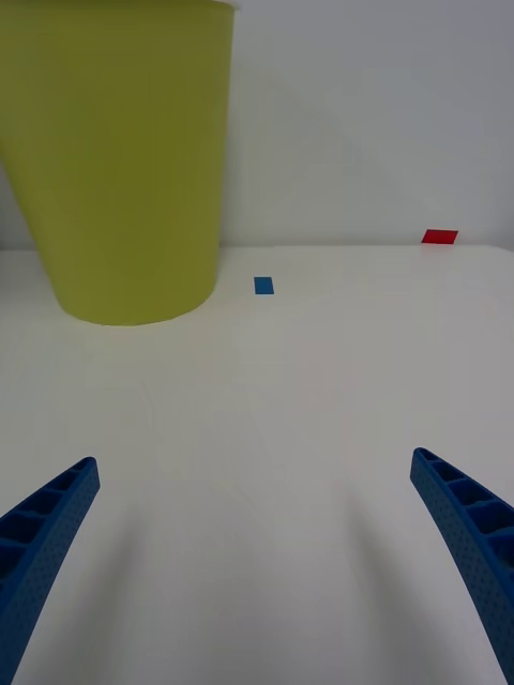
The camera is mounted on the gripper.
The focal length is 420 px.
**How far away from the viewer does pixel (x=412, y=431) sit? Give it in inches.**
10.9 inches

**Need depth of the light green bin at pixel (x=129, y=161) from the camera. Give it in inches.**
11.2 inches

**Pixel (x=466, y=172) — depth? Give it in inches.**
19.5 inches

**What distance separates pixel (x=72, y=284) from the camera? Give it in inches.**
13.8 inches

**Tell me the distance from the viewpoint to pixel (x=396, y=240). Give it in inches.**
21.3 inches

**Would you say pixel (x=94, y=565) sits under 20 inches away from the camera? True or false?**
true

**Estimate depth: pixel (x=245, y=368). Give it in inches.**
12.8 inches

